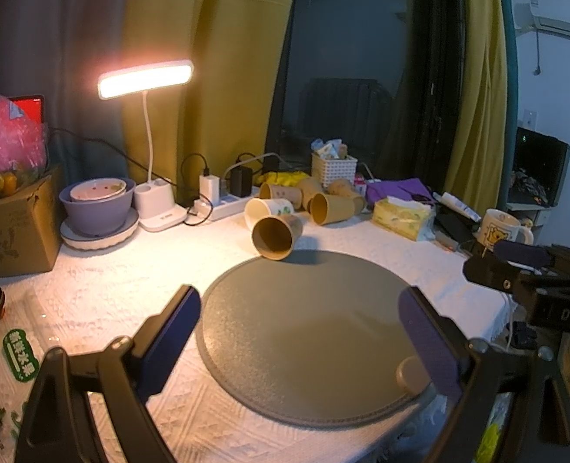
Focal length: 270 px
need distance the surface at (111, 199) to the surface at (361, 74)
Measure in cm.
That's roughly 89.4 centimetres.
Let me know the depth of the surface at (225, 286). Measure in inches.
Somewhere near 14.4 inches.
